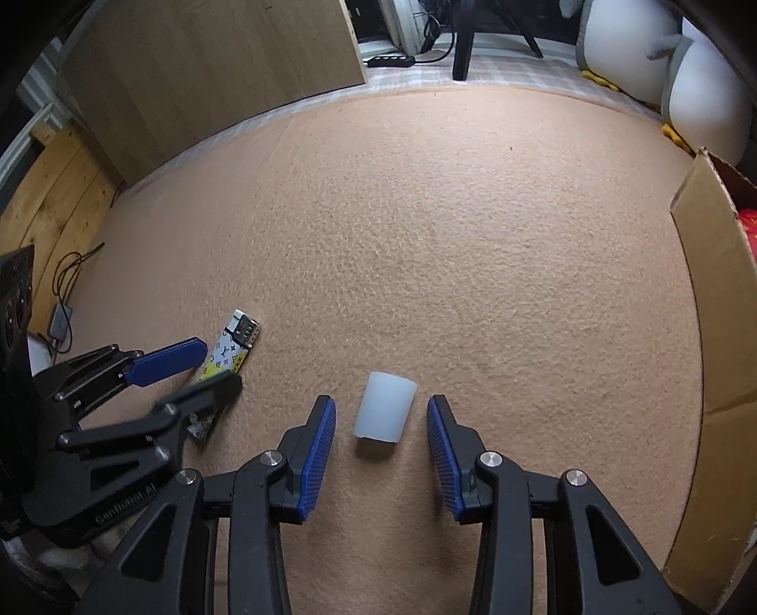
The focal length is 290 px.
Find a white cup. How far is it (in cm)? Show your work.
Pixel: (384, 408)
Edges: (375, 439), (395, 375)
Span in the image = sqrt((395 - 375)**2 + (439 - 375)**2) = 67 px
Real span ~ 2.8 cm
Distance = focal length * real span / span in the image = 290 * 2.8 / 67 = 12.1 cm
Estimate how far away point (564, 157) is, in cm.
15.5
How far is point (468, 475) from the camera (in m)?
0.07
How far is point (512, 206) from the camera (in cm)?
15.1
